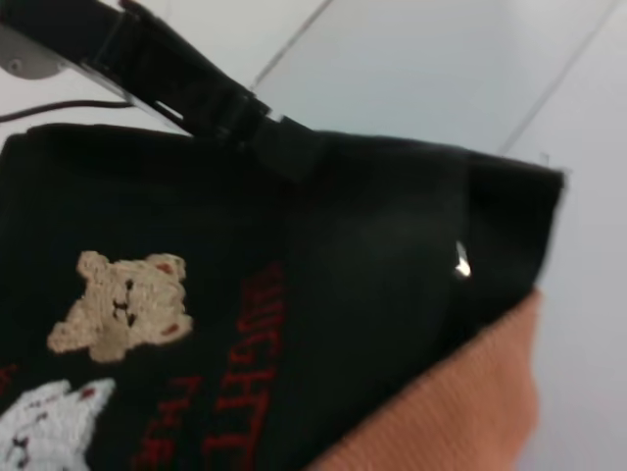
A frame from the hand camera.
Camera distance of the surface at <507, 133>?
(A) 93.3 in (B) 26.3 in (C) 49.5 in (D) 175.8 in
B
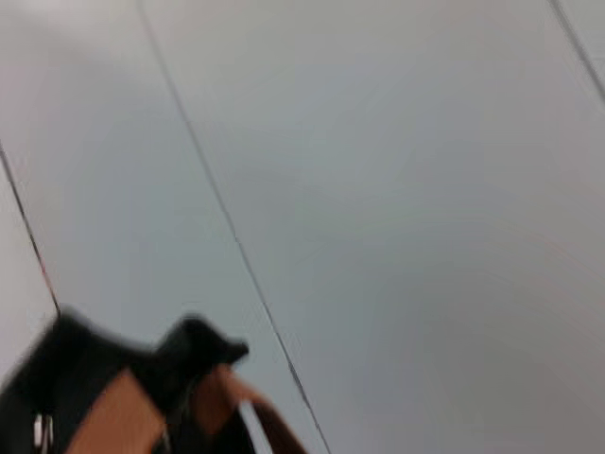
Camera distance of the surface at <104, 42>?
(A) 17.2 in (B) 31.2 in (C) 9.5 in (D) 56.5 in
B
